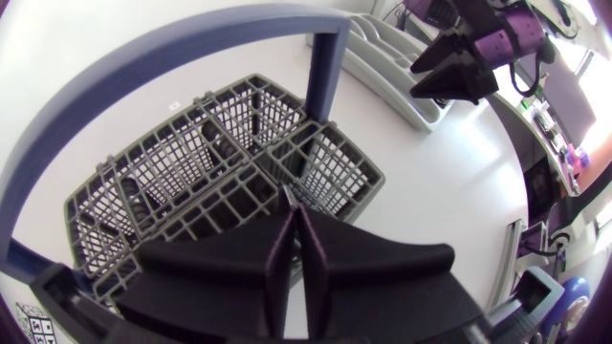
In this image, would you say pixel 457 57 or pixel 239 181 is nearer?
pixel 239 181

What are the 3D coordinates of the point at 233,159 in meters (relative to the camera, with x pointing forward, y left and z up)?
(0.131, 0.039, -0.002)

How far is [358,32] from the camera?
47.2 centimetres

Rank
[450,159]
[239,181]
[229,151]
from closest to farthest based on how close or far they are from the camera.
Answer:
[239,181], [229,151], [450,159]

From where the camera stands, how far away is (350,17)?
1.633ft

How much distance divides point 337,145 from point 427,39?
1.080 m

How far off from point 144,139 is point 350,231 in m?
0.154

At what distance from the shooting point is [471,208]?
11.04 inches

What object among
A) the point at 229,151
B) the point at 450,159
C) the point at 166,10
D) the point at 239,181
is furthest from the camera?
the point at 166,10

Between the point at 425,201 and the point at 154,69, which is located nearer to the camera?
the point at 154,69

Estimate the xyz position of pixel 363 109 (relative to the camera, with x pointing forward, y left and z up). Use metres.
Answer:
(0.360, -0.117, 0.081)

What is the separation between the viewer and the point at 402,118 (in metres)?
0.365

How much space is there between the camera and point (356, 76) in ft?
1.318

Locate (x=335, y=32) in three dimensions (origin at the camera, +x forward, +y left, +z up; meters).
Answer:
(0.092, -0.019, 0.060)

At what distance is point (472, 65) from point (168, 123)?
27.3cm

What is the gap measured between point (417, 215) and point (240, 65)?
0.399m

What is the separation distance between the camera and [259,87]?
7.37 inches

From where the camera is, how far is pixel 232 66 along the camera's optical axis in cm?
37.9

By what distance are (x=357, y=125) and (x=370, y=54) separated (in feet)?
0.662

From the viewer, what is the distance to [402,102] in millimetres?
340

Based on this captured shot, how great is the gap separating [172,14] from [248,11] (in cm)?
54.4

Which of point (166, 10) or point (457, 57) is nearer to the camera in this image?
point (457, 57)

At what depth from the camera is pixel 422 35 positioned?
87.5 cm
